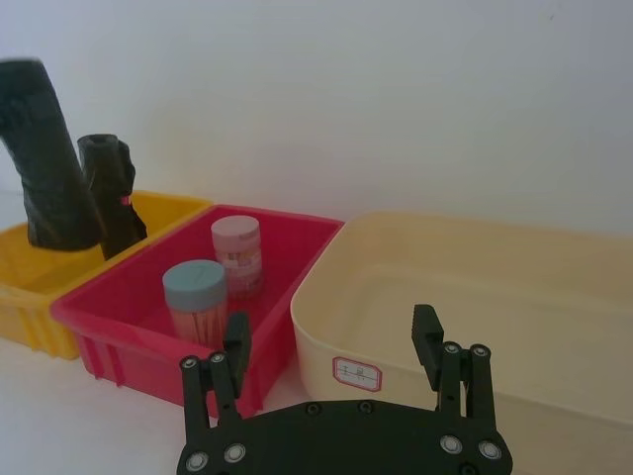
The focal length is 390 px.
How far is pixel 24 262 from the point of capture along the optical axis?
1.456 ft

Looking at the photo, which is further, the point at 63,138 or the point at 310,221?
the point at 310,221

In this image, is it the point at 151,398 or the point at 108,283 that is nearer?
the point at 151,398

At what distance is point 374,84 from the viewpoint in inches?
17.71

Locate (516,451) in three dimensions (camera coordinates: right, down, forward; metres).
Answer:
(0.118, 0.127, 0.228)

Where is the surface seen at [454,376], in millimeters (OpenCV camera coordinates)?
(49, 50, 140)

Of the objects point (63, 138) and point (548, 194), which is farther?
point (548, 194)

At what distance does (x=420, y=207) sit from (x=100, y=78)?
49.6cm

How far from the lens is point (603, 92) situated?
14.99 inches

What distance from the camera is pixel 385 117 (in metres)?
0.462

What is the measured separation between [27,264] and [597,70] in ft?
2.114

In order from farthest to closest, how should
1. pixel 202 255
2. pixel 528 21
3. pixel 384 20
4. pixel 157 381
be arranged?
pixel 202 255, pixel 384 20, pixel 528 21, pixel 157 381

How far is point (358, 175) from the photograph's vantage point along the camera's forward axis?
0.503 m

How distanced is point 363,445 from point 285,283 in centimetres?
35.3

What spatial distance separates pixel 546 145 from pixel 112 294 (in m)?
0.463

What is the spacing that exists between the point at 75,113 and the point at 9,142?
0.362 meters

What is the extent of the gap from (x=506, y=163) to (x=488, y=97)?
0.253 ft

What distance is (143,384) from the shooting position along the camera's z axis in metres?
0.306

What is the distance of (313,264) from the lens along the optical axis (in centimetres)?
35.5

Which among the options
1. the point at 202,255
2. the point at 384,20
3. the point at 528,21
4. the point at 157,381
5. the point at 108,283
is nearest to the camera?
the point at 157,381

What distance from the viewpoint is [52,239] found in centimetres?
34.7

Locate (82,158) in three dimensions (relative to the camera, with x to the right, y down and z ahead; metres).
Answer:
(-0.255, -0.085, 0.416)

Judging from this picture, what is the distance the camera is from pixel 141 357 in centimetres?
28.5
